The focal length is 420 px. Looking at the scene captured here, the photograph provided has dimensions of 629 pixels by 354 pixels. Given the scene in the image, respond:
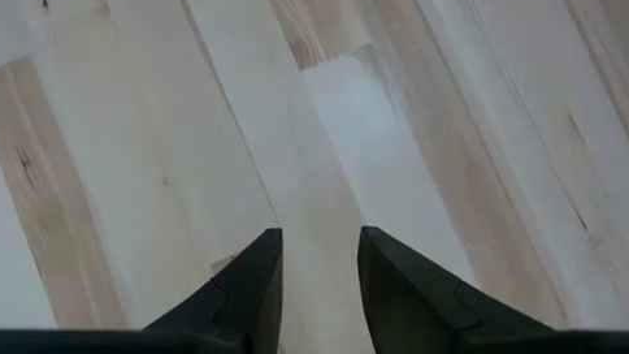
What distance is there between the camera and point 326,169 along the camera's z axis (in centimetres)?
23.3

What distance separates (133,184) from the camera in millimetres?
225

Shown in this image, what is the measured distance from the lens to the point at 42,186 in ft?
0.725

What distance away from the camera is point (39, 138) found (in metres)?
0.224

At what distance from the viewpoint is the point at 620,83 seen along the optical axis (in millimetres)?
248

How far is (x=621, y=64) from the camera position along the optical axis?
0.249 meters

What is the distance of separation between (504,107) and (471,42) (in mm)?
41

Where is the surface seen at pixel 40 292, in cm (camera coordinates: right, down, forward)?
(-14.9, 6.3, 21.6)

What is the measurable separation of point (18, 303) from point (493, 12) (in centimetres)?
31.1

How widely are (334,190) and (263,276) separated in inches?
6.23

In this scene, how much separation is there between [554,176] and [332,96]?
130 mm

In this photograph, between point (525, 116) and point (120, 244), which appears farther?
point (525, 116)

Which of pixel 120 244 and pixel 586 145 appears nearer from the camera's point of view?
pixel 120 244

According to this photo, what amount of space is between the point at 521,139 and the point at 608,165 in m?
0.050

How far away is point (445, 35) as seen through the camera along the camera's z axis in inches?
9.61

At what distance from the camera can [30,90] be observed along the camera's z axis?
226 millimetres

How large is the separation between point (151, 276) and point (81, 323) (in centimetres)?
4.5

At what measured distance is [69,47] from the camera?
229mm

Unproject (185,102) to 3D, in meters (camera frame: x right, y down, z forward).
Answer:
(-0.073, -0.042, 0.231)

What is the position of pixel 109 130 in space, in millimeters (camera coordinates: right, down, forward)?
(-115, -26, 227)
